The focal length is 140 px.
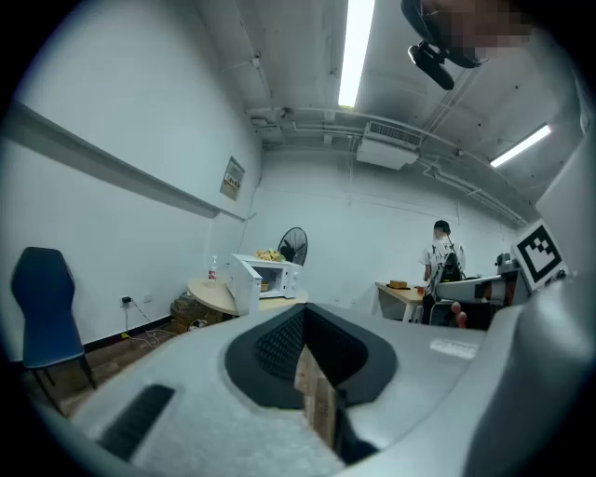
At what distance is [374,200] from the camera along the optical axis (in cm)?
231.7

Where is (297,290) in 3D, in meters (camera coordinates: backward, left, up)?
(-0.998, 0.032, -0.404)

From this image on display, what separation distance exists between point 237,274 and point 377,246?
7.380 ft

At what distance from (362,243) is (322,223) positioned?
76.6 cm

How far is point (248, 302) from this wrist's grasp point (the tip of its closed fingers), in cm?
47.5

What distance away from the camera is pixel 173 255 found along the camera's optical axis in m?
1.198

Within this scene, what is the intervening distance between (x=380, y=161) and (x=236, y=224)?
8.880ft

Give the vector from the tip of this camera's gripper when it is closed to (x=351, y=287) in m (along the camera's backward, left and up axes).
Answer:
(-2.107, -0.828, -0.819)

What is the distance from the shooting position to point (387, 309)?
6.614 feet

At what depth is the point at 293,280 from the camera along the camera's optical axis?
3.192ft

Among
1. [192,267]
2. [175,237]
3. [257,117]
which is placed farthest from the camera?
[257,117]

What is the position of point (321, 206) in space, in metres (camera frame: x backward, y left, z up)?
(-2.381, -0.343, 0.509)

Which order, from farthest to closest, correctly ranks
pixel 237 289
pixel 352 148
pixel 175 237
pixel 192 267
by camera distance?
1. pixel 352 148
2. pixel 192 267
3. pixel 175 237
4. pixel 237 289

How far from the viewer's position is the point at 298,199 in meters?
2.422

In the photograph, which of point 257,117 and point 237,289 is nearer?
point 237,289

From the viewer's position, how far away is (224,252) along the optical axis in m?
1.991

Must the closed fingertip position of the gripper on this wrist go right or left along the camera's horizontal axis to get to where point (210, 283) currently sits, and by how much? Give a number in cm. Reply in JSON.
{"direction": "left", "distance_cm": 64.4}

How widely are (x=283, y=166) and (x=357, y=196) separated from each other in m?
1.473

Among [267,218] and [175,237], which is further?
[267,218]

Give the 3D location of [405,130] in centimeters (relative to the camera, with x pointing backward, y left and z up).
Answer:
(-146.9, -149.7, 151.9)

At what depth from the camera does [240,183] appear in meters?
2.039

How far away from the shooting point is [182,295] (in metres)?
1.299

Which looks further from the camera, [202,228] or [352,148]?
[352,148]

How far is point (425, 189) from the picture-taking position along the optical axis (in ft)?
7.382

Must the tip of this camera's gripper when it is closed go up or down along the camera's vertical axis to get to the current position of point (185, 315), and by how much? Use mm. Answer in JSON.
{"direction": "down", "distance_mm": 786}

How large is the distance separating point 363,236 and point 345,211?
0.536 metres

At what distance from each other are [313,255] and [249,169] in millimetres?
1828
